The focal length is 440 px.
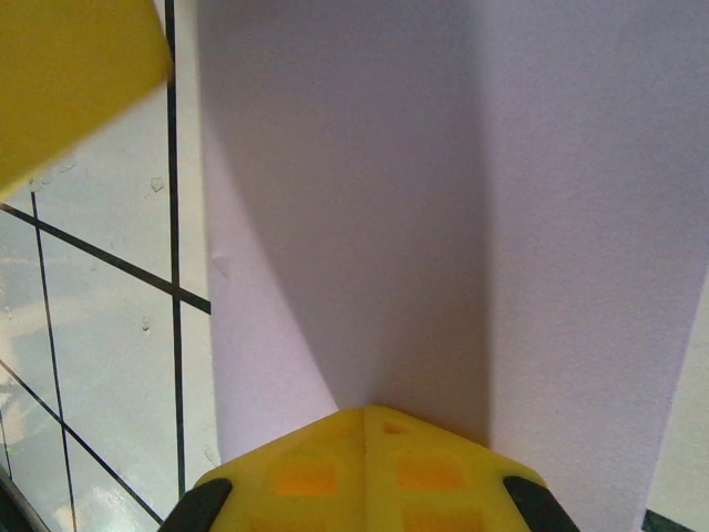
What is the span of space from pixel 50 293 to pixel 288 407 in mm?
141

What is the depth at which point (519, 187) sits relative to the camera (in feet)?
0.22

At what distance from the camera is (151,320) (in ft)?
0.46

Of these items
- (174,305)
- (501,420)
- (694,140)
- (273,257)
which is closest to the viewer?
(694,140)

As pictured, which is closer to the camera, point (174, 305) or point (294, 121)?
point (294, 121)

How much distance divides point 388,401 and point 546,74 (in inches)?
2.55

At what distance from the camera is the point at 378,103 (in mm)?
78

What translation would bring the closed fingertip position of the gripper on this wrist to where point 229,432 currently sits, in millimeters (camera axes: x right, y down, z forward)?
(-38, 13, 34)

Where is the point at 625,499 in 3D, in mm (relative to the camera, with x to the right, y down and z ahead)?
(42, 35, 66)

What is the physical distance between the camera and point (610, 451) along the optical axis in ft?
0.22

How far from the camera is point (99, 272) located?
15.6 cm

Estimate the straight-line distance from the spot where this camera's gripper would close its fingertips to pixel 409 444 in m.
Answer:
0.02

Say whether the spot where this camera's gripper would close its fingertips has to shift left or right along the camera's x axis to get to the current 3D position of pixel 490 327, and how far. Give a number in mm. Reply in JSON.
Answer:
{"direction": "right", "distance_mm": 21}

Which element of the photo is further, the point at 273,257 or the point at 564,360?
the point at 273,257

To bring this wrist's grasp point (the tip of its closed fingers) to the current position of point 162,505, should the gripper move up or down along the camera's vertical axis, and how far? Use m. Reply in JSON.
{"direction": "down", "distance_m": 0.055}

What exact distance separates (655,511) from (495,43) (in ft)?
0.24

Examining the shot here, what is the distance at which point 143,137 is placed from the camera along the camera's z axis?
122mm

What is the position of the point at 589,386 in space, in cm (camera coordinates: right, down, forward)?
(3.6, 1.8, 6.6)

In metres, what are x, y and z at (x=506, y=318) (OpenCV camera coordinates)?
(0.025, 0.008, 0.072)

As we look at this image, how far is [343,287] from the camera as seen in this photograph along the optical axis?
0.09 meters

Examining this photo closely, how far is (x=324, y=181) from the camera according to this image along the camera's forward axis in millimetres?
88

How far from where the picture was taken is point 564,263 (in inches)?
2.55

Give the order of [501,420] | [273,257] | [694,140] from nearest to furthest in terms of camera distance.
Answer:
1. [694,140]
2. [501,420]
3. [273,257]

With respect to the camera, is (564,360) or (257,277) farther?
(257,277)

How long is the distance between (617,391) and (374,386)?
0.145ft

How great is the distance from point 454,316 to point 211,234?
6.8 cm

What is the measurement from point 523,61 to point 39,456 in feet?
1.01
